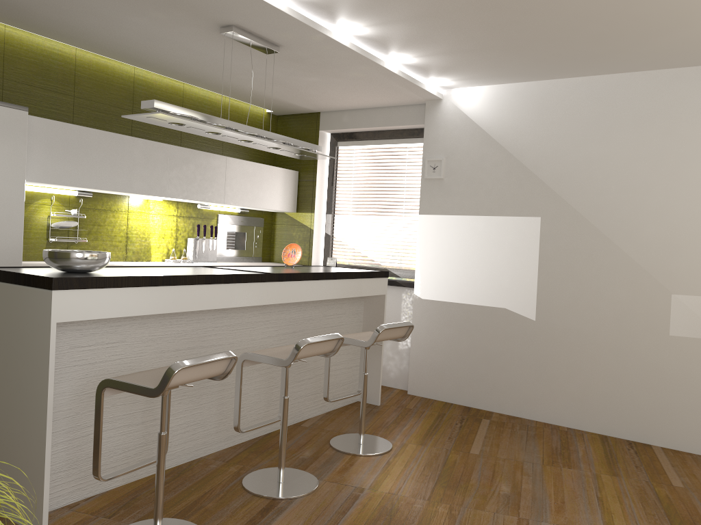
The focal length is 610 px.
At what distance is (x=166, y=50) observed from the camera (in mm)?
4387

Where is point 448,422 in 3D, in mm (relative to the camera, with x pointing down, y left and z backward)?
(1247, -758, -4717)

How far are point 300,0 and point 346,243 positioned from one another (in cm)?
307

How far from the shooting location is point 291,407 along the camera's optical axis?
442 centimetres

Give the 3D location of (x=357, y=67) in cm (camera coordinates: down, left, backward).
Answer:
(-146, -5, -454)

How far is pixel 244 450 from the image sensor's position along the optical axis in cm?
386

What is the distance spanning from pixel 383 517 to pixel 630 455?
2.12 m

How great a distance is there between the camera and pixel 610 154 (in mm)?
4618

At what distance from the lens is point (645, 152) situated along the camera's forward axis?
14.7 feet

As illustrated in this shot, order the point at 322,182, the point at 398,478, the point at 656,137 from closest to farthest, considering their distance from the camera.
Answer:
the point at 398,478 < the point at 656,137 < the point at 322,182

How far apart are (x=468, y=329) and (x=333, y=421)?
1.46 metres

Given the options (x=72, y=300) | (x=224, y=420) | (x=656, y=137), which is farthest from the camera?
(x=656, y=137)

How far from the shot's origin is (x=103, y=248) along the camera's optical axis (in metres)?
4.85

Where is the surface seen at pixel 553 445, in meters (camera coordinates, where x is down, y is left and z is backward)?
(1.30, -1.44, -4.32)

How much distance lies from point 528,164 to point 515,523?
2.91 m

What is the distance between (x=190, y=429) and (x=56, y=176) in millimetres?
1970

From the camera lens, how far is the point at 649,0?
3.26 meters

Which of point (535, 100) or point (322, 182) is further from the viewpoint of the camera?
point (322, 182)

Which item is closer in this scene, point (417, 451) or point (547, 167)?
point (417, 451)

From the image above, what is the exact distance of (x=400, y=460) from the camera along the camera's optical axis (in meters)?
3.84

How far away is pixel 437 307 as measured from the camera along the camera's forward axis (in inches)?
212

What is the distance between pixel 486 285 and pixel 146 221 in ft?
9.67

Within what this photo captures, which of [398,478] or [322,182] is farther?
[322,182]
